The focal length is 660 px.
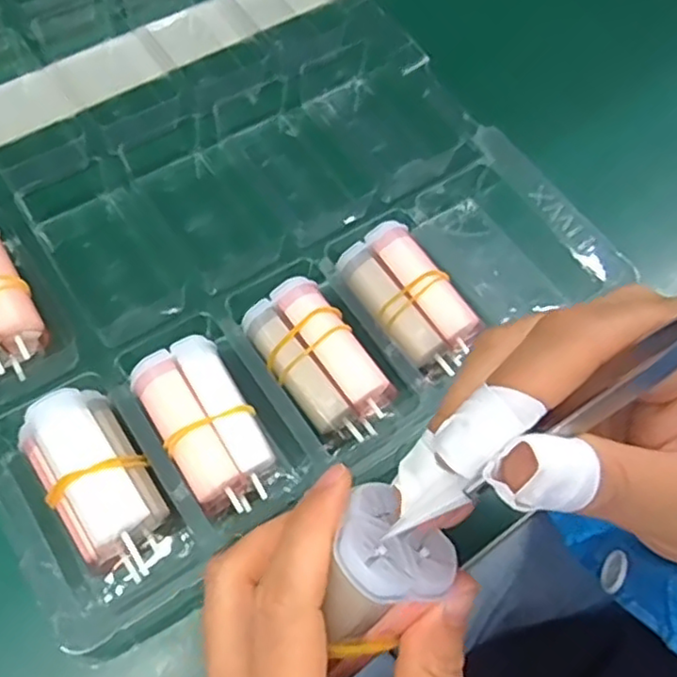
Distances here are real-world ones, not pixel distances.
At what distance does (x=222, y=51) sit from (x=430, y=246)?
0.527 feet

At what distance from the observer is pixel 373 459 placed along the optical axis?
0.934ft

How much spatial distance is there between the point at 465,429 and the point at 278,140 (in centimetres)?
23.8

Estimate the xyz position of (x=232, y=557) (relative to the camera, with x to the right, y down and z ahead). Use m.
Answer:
(-0.033, 0.066, 0.196)

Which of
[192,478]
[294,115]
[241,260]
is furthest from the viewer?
[294,115]

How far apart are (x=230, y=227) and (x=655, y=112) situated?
3.532ft

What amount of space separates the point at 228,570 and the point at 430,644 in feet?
0.202

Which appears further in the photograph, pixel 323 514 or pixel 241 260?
pixel 241 260

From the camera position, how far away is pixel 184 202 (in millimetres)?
329

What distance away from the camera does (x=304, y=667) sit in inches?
6.55

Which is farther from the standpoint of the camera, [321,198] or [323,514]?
[321,198]

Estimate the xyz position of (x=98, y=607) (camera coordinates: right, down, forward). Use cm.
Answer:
(-9.0, 10.0, 23.6)

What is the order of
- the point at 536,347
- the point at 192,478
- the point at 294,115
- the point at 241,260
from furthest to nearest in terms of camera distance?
the point at 294,115 > the point at 241,260 > the point at 192,478 > the point at 536,347

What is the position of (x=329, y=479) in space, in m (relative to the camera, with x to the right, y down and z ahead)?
(-0.003, 0.042, 0.193)

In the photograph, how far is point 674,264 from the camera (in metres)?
1.386

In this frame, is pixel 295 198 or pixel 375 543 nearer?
pixel 375 543

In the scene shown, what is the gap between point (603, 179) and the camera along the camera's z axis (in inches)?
51.03

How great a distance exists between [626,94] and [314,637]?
1202 millimetres

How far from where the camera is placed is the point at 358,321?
286 mm

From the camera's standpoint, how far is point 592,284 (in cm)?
31.7

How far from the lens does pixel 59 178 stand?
322mm

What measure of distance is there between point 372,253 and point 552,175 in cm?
112.8

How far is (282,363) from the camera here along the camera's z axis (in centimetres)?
26.8
